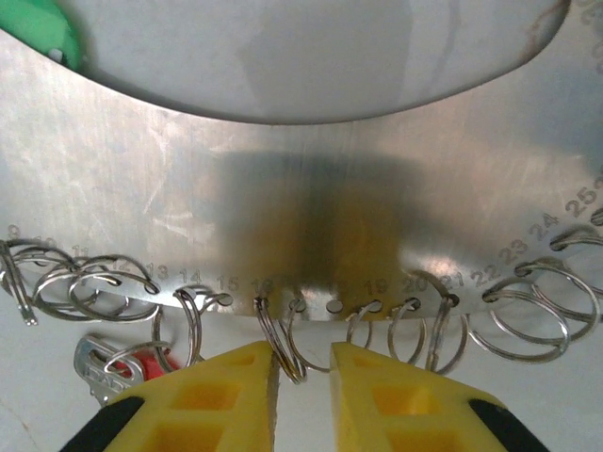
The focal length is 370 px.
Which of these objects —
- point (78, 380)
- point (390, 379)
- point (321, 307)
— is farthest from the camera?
point (78, 380)

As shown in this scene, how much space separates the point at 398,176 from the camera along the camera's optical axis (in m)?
0.080

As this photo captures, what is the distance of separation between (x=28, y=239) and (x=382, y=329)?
0.096m

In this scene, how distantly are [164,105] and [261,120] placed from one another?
0.022 m

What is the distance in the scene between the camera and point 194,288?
95 mm

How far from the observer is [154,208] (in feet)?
0.285

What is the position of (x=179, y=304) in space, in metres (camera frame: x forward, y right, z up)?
(0.098, -0.032, -0.021)

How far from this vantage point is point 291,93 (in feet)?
0.254

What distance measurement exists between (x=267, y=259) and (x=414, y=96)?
0.049 m

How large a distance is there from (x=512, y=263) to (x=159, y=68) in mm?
91

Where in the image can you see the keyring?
(274,331)

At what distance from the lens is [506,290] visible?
0.090m

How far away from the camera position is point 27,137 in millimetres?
84

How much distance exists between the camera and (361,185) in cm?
8.2

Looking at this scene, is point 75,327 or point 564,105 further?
point 75,327

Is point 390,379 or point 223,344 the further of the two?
point 223,344

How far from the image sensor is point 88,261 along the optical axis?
0.095 m

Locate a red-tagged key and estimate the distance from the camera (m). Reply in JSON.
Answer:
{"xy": [143, 360], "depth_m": 0.112}

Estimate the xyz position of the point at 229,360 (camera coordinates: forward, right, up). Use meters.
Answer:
(0.078, -0.015, -0.028)

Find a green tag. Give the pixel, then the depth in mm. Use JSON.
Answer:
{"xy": [42, 33], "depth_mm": 75}
